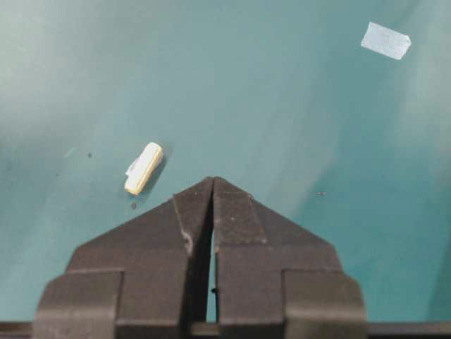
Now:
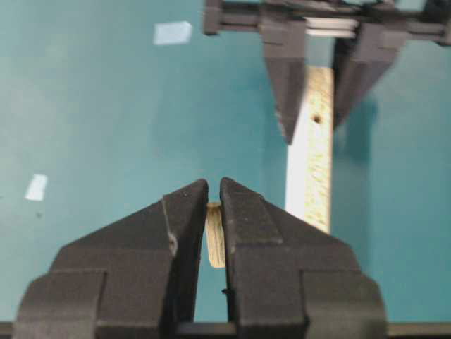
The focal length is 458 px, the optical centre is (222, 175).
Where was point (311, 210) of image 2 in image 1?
out of view
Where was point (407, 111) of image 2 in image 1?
out of view
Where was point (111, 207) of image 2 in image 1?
hidden
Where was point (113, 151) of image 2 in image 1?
[277, 141]
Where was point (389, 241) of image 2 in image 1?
out of view
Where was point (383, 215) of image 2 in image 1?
out of view
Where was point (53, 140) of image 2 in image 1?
[203, 90]
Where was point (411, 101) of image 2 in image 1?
out of view
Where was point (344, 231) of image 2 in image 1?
out of view
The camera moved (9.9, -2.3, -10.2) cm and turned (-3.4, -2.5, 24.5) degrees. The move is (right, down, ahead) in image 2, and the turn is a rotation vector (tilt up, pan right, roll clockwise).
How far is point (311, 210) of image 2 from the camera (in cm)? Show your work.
Match in image 1: out of view, so can't triangulate
Estimated depth ≈ 26.9 cm
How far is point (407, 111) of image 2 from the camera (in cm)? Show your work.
Match in image 1: out of view, so can't triangulate
Estimated depth ≈ 33.5 cm
